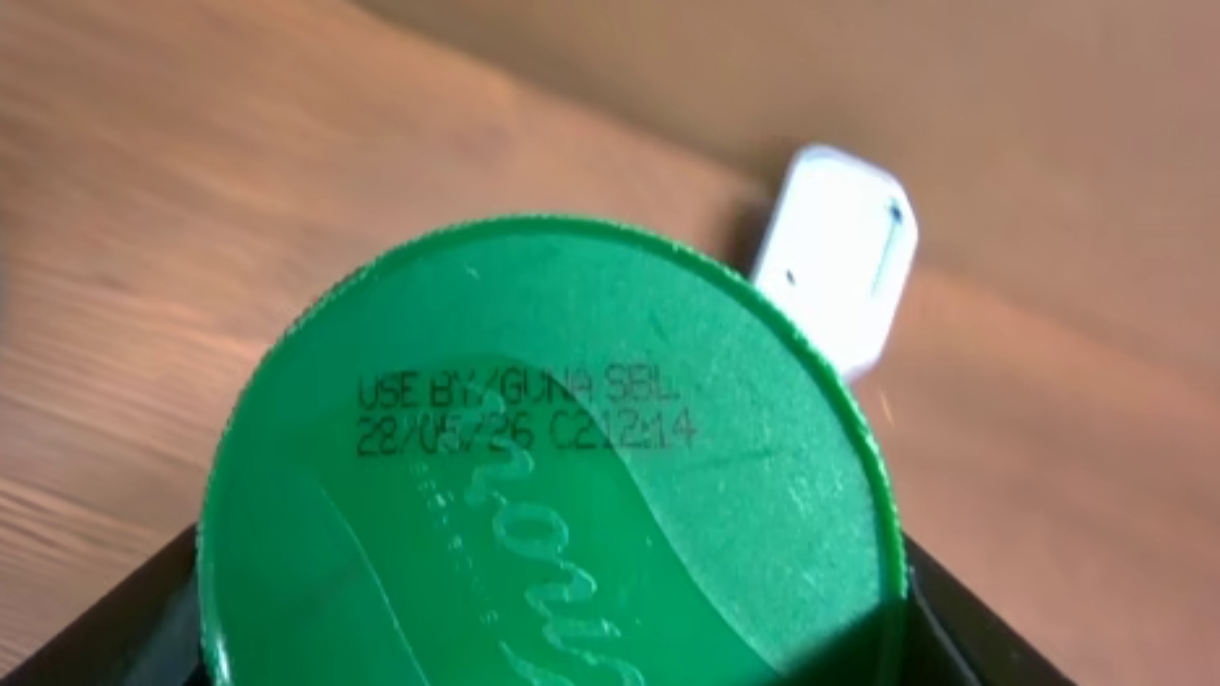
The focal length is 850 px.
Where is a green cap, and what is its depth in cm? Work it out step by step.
Location: (551, 536)
Edge pixels: (212, 478), (885, 478)
Size in pixels = 885 - 212 = 673 px
Real size: about 5.9 cm
Distance from the camera = focal length * real size / size in pixels = 850 * 5.9 / 673 = 7.5 cm
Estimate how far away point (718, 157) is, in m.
0.65
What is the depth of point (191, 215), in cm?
52.4
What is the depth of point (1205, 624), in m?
0.61
